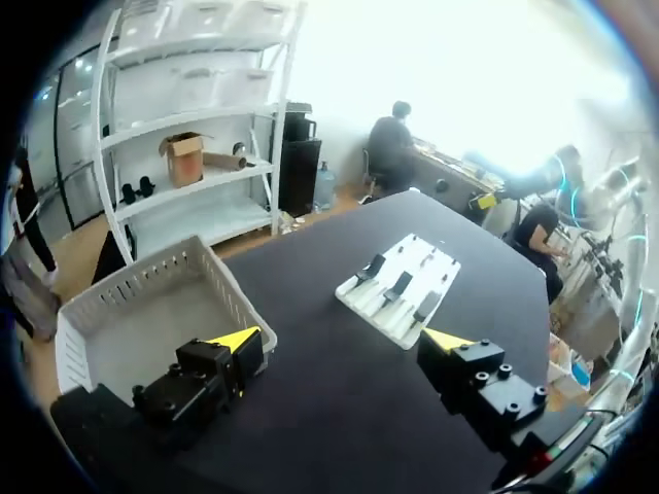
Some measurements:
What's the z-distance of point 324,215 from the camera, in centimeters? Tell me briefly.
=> The distance between the lens and point 324,215 is 198.3 cm.
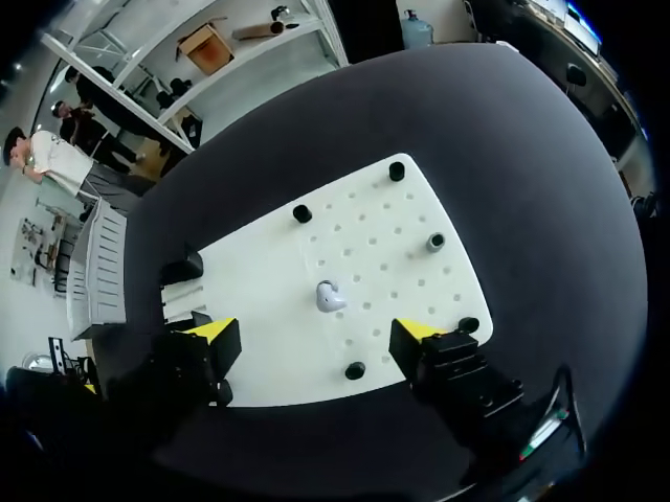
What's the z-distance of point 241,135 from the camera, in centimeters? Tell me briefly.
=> The distance between the lens and point 241,135 is 24.8 cm.
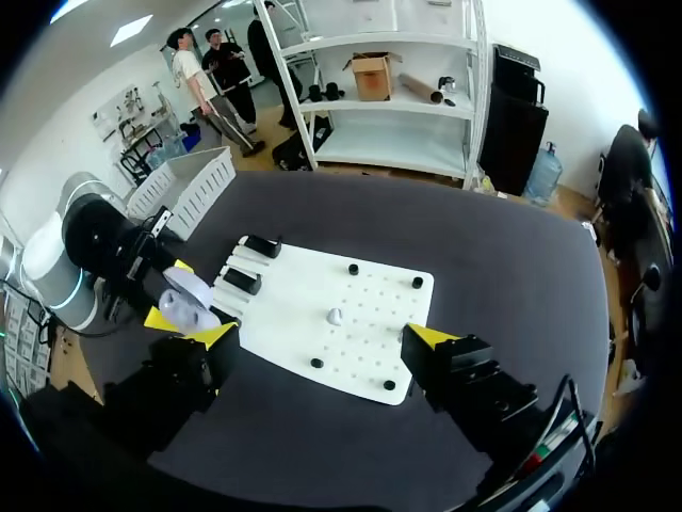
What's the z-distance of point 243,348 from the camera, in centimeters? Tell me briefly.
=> The distance between the lens and point 243,348 is 25.4 cm.
